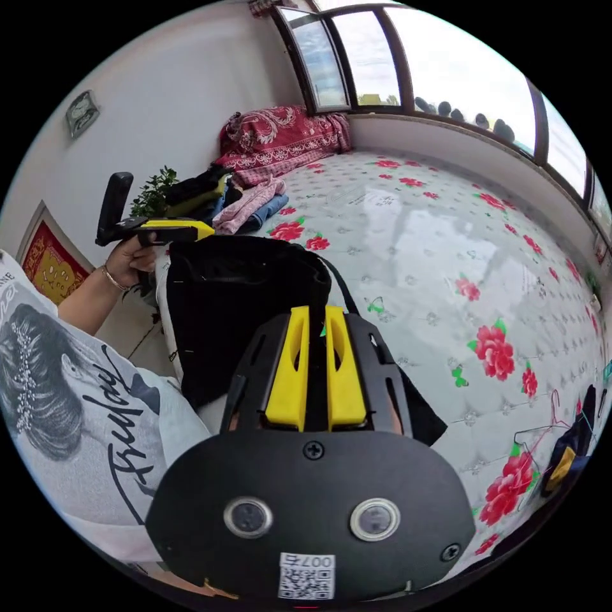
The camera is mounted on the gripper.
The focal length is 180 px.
Which object, the spot at pixel (x=213, y=195) or the spot at pixel (x=406, y=163), has more distance to the camera?
the spot at pixel (x=406, y=163)

Quick one: the spot at pixel (x=449, y=312) or the spot at pixel (x=462, y=388), which is farther out from the camera?
the spot at pixel (x=449, y=312)

Camera distance of the spot at pixel (x=362, y=201)? No need to be exact.
31 inches

Is the spot at pixel (x=445, y=386) nearer the camera than the spot at pixel (x=402, y=444), or is it the reverse?
the spot at pixel (x=402, y=444)

